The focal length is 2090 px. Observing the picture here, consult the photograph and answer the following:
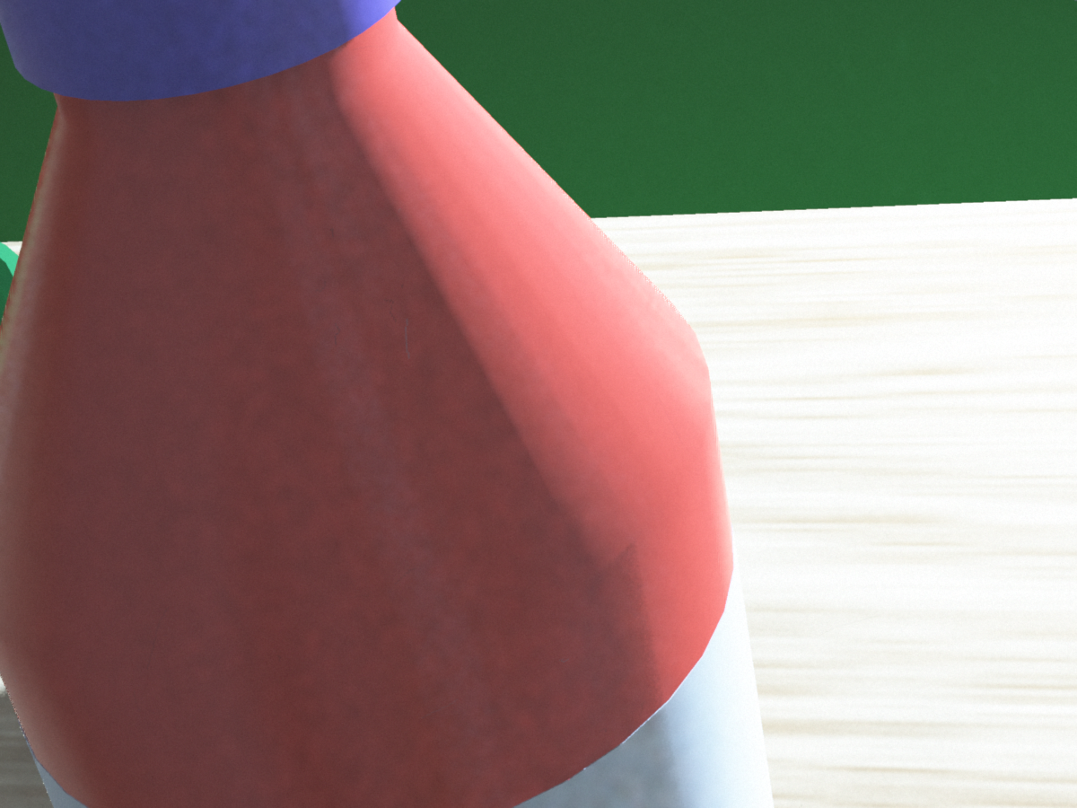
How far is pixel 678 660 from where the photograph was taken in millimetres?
166

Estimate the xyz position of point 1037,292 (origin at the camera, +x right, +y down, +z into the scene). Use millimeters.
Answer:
(93, -21, 388)

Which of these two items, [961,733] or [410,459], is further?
[961,733]

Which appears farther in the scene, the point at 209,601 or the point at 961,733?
the point at 961,733

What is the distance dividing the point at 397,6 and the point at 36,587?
3362 millimetres

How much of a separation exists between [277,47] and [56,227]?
2.4cm

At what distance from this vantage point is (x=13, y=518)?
6.23 inches

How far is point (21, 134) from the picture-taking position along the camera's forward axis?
3.278 meters

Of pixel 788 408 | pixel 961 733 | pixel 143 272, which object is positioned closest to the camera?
pixel 143 272

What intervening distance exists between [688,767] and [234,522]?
4.6 centimetres

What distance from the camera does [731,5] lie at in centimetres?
323.1

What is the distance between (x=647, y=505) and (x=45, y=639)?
46 mm

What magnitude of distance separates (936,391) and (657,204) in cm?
240.7

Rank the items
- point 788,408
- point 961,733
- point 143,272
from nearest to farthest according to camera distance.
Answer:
point 143,272 → point 961,733 → point 788,408

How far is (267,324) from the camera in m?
0.147

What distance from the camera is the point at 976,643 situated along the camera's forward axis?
314 mm

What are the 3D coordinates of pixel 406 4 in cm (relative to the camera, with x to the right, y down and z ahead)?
(-21.8, -65.7, 344.6)

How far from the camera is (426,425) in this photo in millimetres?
149

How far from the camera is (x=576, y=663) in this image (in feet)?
0.513

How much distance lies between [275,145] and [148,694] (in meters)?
0.041

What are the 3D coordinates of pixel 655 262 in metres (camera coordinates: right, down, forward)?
(0.024, -0.028, 0.420)

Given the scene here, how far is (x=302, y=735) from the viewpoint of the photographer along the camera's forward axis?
0.151m

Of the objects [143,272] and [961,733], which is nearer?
[143,272]
